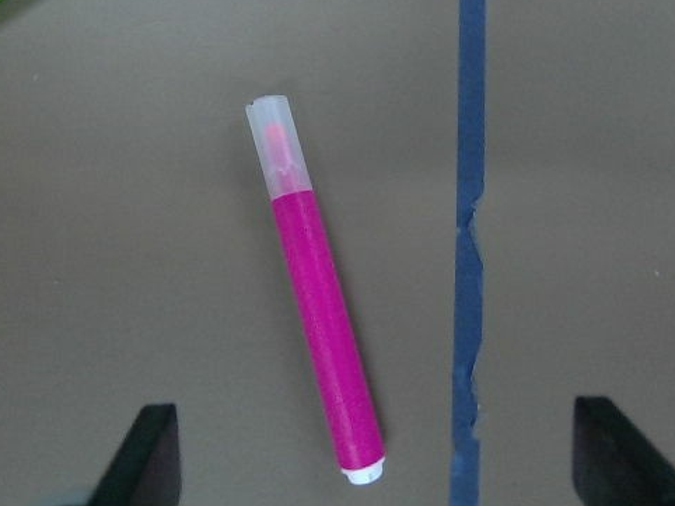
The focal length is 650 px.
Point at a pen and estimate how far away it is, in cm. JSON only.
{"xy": [325, 323], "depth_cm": 21.9}
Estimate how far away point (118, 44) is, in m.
0.244
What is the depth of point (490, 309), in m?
0.230
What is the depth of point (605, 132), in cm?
23.8
